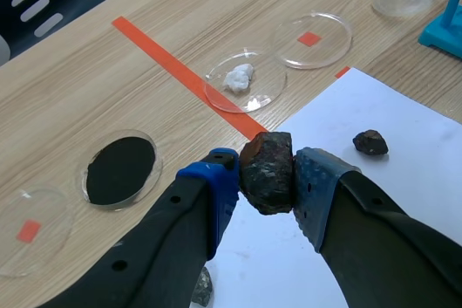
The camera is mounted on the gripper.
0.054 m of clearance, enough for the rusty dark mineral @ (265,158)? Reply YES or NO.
YES

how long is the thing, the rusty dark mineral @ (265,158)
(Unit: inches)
roughly 1.4 in

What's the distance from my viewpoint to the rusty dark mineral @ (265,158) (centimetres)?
roughly 14.3 cm

